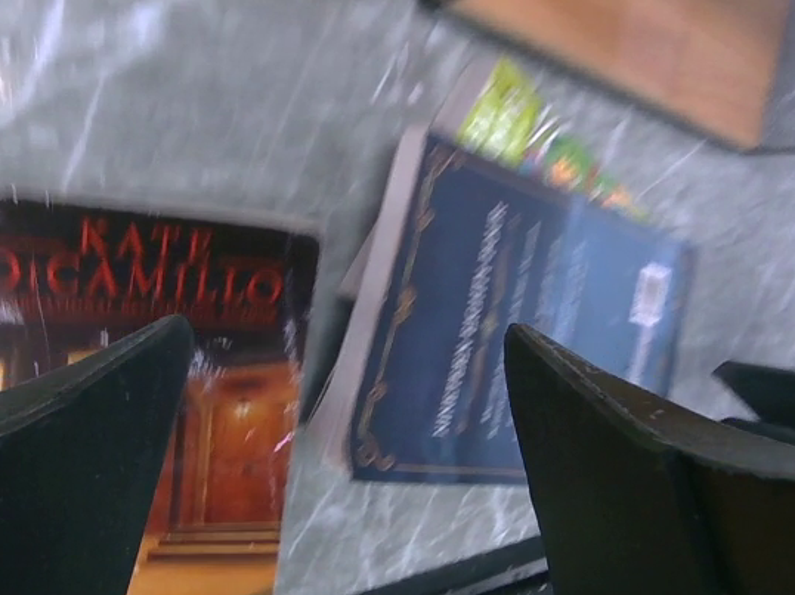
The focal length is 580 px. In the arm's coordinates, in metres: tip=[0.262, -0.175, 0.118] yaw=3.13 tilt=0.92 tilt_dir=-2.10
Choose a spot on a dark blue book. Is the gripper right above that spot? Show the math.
Dark blue book: at (482, 248)
Spot straight below the gripper: (236, 288)
Error right in the image ≈ 0.103 m
Error up in the image ≈ 0.012 m
Image right, in the arm's axes = (cos(yaw), sin(yaw)) = (cos(3.13), sin(3.13)) = (-1.000, 0.012)
Image up, in the arm's axes = (-sin(yaw), cos(yaw)) = (-0.012, -1.000)
Move = error right × image right + error up × image up = 0.103 × (-1.000, 0.012) + 0.012 × (-0.012, -1.000) = (-0.103, -0.011) m
Target = tip + move = (0.262, -0.175) + (-0.103, -0.011) = (0.159, -0.186) m
Length of the move = √((-0.103)² + (-0.011)²) = 0.104 m
Lined up (within 0.02 m)? 0.104 ≥ 0.02, so no
